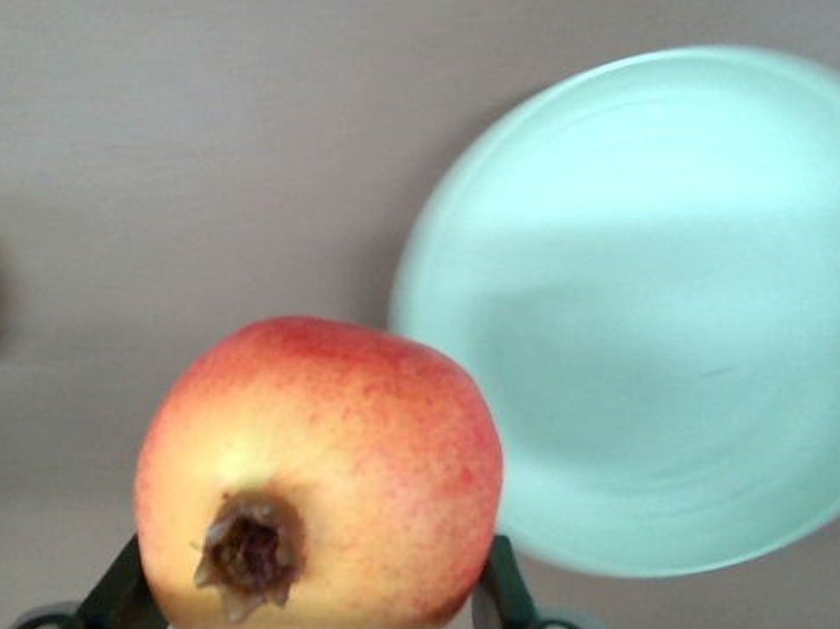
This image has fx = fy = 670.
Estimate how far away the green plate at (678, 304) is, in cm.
29.1
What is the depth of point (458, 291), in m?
0.293
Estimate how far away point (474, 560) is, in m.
0.126
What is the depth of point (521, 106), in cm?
28.4
